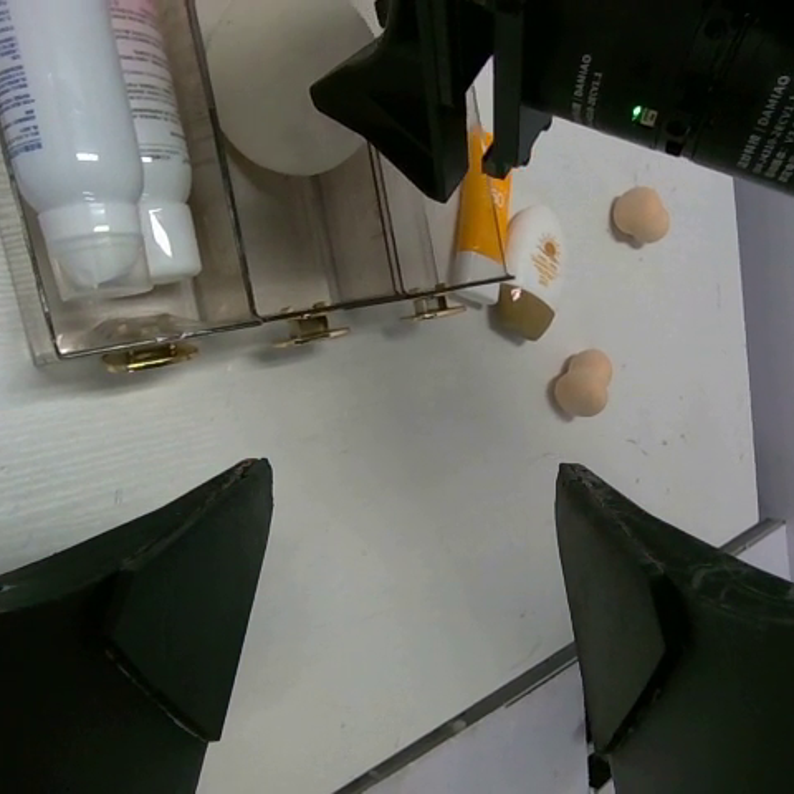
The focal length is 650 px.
Sorting objects by depth in ascending order, with depth measured from the camera, which comes first, the round pale puff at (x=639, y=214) or the white tube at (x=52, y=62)?
The white tube
Sliding the round pale puff toward the white tube? Push it right or left, as the camera sees it?
Left
Imagine looking back at the camera from the far side of the scene. Would the round pale puff be on your right or left compared to the white tube?
Left
A rope from the camera is just long enough to reach the round pale puff. Would it reach the white tube too?
Yes
